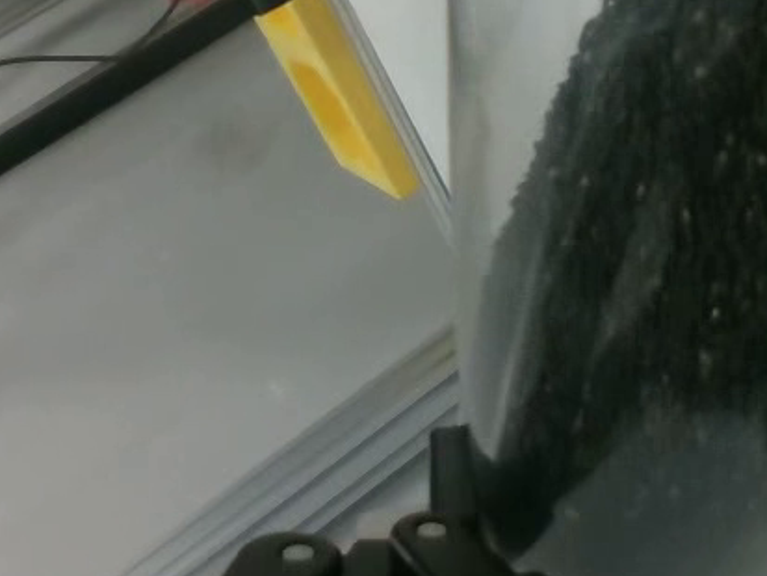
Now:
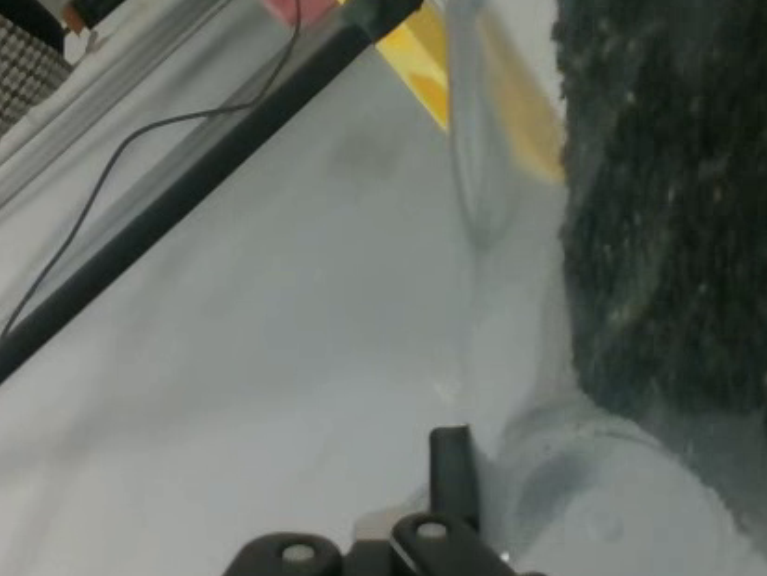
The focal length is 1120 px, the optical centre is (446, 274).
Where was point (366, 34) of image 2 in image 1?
[253, 3]
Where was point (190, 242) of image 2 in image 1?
[31, 205]
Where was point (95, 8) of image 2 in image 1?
out of view
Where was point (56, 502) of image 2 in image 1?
out of view
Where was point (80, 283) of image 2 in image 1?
out of view
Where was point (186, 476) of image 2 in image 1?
out of view
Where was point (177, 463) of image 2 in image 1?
out of view
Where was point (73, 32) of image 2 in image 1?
out of view
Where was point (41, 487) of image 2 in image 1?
out of view
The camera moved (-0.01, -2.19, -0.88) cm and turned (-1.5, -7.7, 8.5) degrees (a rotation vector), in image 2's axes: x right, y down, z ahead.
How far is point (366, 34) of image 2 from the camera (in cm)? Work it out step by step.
Match in image 1: (253, 3)
Lens distortion: small
Without the rotation = (253, 3) rotated by (1.5, 7.7, -8.5) degrees = (365, -3)
Parallax in y = -3 - 34 = -37 px
Pixels from centre = -3 - 274 = -277 px
Depth = (focal length * move down - pixels from centre * move ahead) / parallax = (1120 * (-2.19) - (-277) * (-0.88)) / (-37) = (-2452.8 - 243.76) / (-37) = -2696.56 / (-37) = 72.9 cm
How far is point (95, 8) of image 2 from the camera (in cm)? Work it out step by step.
Match in image 1: out of view, so can't triangulate
Depth by eye ≈ 249.0 cm
